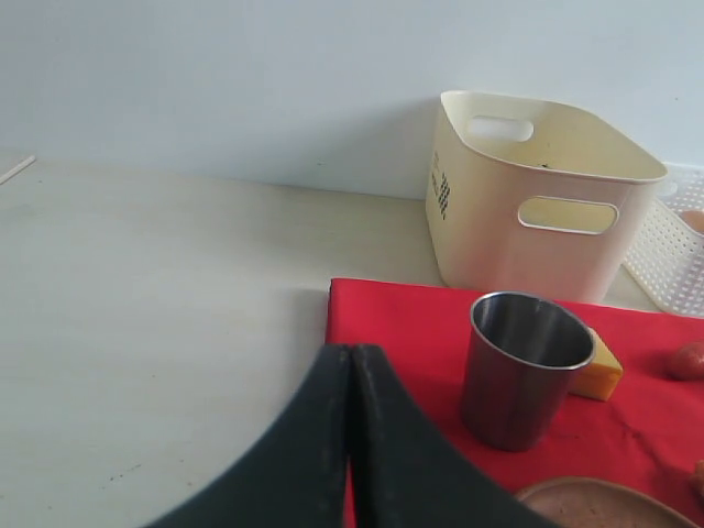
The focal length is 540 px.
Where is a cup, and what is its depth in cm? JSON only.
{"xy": [529, 345], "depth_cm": 36.5}
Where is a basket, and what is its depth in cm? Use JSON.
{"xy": [541, 191], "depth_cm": 44.0}
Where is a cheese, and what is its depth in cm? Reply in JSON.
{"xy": [595, 382], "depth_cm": 39.0}
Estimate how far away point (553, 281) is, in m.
0.488
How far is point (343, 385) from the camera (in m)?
0.096
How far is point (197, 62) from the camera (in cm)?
62.2
